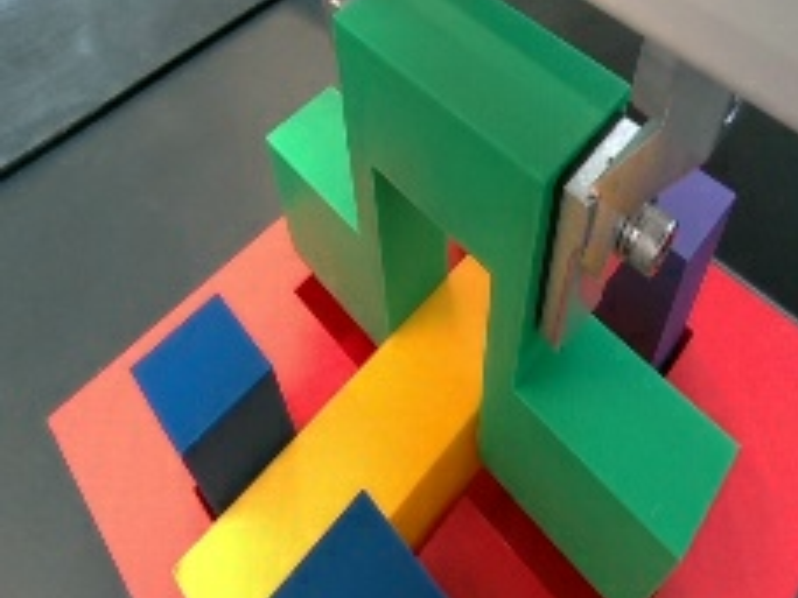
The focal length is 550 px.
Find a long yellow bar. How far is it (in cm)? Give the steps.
Pixel: (404, 431)
Endpoints: (299, 435), (425, 535)
Size in the image = √((425 - 299)² + (535 - 435)²) = 161 px
True size ≈ 4.9 cm
Distance = focal length · true size / size in the image = 550 · 4.9 / 161 = 16.7 cm
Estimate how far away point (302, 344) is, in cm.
22.5
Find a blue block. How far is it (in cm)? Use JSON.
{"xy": [211, 386], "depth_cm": 15.2}
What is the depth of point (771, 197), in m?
0.275
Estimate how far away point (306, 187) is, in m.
0.184
